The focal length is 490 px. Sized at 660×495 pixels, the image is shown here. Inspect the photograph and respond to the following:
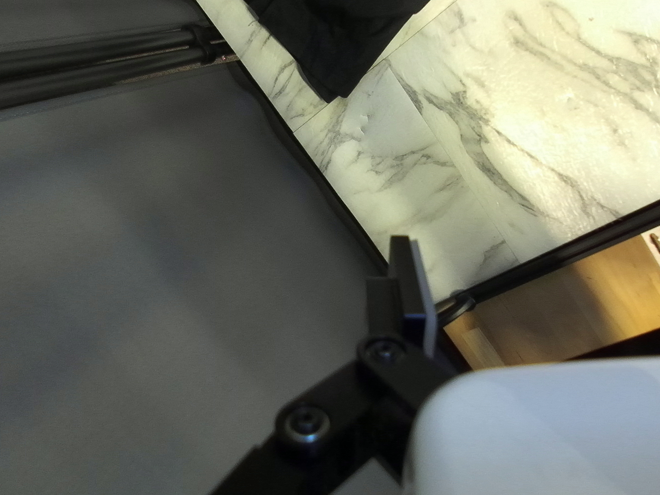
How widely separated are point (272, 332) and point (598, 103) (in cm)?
42.0

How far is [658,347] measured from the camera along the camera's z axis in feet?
2.027

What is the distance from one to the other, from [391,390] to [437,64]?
54.2 centimetres

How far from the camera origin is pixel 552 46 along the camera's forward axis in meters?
0.525

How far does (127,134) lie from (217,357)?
9.31 inches

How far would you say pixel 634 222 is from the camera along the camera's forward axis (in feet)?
1.841

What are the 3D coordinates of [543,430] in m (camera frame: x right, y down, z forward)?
(0.031, 0.026, 0.070)

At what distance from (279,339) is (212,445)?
0.440 feet

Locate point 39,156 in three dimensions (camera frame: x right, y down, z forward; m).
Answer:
(-0.236, -0.074, 0.421)

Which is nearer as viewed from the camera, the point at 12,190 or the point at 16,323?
the point at 16,323

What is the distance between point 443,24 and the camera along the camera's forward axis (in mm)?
555

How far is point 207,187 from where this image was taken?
21.45 inches

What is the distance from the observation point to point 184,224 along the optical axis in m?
0.494

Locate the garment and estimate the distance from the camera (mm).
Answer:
(337,41), 601 mm

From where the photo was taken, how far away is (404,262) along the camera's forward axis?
130mm

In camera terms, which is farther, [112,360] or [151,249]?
[151,249]

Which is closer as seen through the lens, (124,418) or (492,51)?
(124,418)

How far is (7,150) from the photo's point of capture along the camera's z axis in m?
0.405
